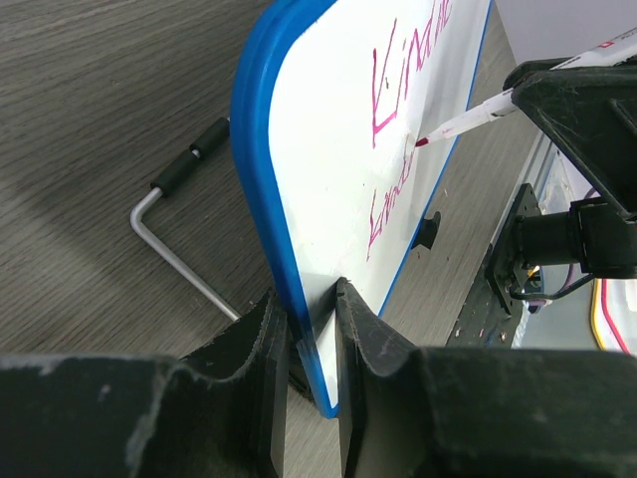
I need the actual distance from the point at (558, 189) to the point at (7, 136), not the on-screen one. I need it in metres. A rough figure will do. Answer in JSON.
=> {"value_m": 0.73}
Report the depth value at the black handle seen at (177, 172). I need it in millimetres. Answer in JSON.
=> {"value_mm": 189}
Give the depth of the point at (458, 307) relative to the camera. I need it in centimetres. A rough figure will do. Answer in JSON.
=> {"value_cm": 37}
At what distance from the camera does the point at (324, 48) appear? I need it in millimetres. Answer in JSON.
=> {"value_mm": 84}
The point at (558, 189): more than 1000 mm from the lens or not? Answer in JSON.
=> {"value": false}
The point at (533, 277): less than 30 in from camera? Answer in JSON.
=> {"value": true}
